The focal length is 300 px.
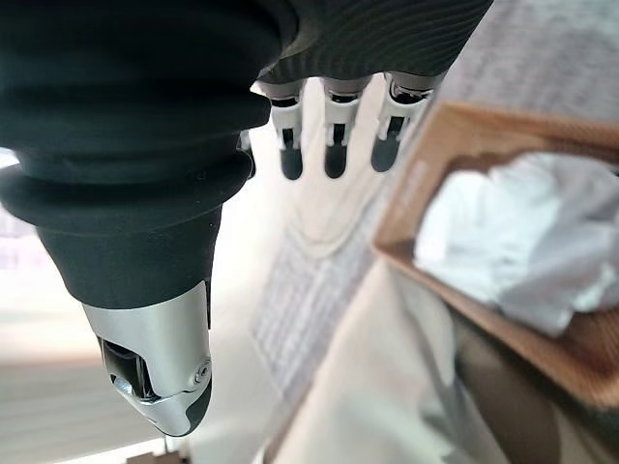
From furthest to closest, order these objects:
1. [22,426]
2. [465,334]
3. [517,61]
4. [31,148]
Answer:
1. [22,426]
2. [517,61]
3. [465,334]
4. [31,148]

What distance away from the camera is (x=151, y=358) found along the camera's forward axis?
69 millimetres

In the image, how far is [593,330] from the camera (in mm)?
364

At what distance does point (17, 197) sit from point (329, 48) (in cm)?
8.0

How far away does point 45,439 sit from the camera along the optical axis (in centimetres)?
162.1

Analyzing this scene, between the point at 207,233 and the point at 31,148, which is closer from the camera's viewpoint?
the point at 31,148

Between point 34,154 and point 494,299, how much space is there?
468 mm

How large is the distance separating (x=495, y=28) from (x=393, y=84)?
0.723 m

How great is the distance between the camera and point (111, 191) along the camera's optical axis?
0.048m

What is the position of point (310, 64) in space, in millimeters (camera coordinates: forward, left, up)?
(92, -4, 55)

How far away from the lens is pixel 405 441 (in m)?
0.333

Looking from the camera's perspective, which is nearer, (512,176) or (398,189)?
(512,176)

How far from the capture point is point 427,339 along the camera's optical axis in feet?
1.349

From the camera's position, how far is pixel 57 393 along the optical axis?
1.776 m

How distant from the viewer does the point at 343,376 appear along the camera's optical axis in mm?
414

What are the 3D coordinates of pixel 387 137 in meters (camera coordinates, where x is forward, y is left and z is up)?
(0.157, -0.046, 0.056)

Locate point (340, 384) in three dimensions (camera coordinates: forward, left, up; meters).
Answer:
(0.407, -0.057, -0.186)

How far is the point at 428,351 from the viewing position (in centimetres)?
40.0

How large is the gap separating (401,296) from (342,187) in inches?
20.53

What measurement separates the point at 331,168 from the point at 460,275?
332 millimetres

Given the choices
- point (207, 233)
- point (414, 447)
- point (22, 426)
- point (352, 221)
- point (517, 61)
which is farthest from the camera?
point (22, 426)

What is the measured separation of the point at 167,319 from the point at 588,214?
44.4 centimetres
